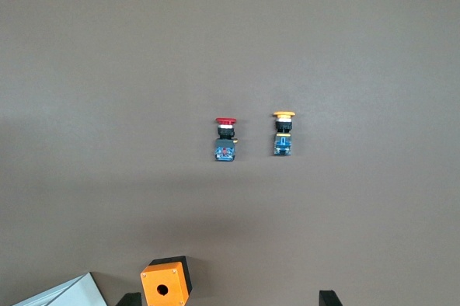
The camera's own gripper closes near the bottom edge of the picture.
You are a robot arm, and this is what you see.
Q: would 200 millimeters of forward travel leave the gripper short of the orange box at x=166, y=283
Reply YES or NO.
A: YES
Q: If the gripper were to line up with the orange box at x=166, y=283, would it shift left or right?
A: From what I can see, left.
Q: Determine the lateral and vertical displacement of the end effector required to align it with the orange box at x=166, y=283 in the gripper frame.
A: Go 142 millimeters to the left and 163 millimeters down.
